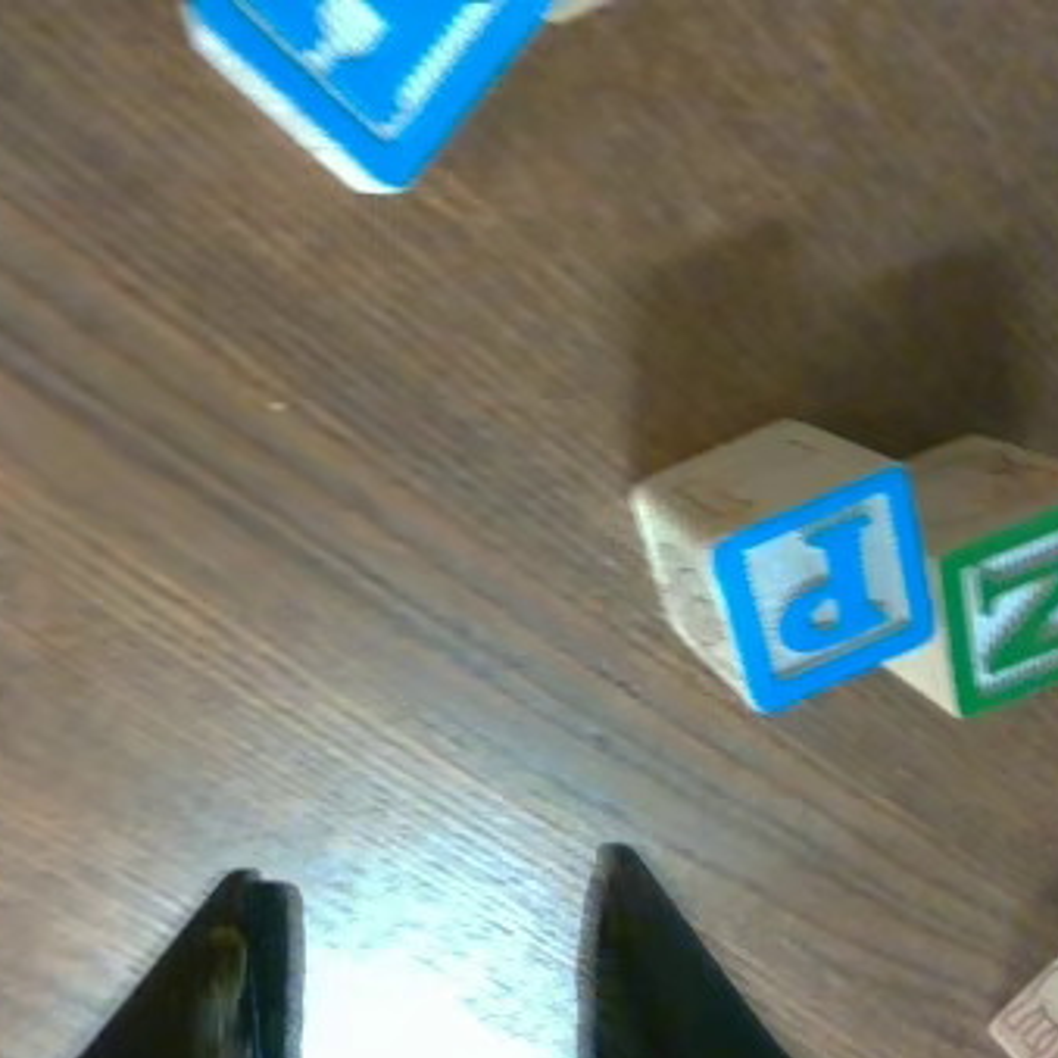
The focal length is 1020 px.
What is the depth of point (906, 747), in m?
0.193
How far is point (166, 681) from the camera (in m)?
0.165
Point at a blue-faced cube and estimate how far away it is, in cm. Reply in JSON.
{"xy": [781, 535], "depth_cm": 13.9}
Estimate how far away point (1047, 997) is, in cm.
21.9
